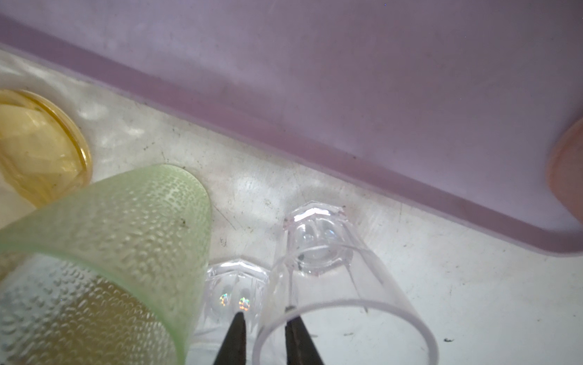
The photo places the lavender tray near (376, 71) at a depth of 11 centimetres.
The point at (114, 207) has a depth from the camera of 8 centimetres.
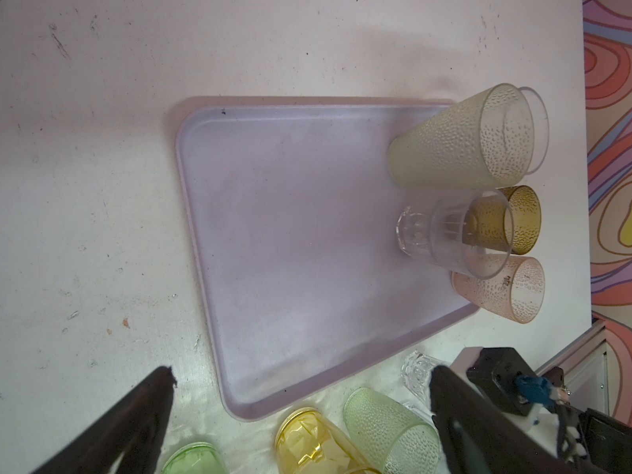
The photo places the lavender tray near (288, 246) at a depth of 26 centimetres.
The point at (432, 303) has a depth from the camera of 37 centimetres.
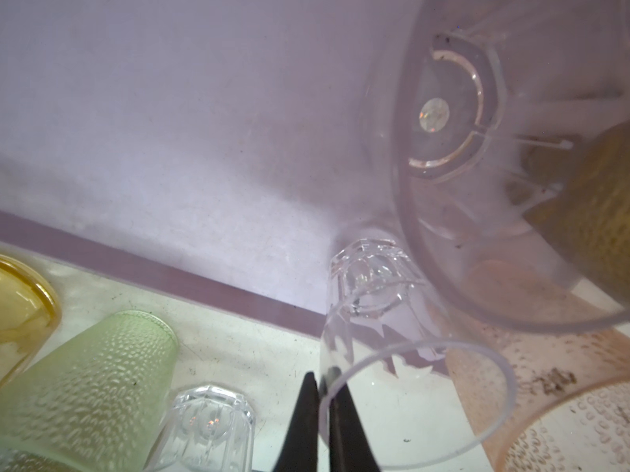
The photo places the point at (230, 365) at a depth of 19 centimetres.
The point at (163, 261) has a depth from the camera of 15 centimetres.
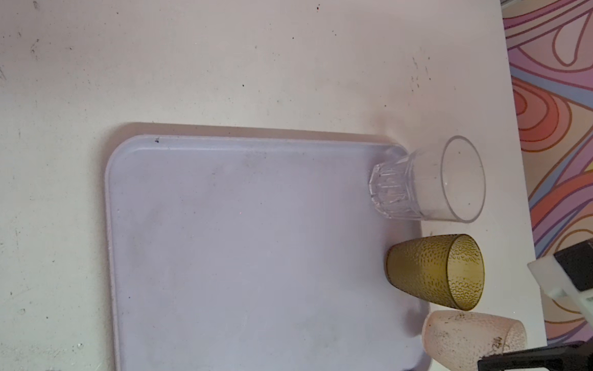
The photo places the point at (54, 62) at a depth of 22 centimetres.
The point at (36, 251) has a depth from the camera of 20 centimetres.
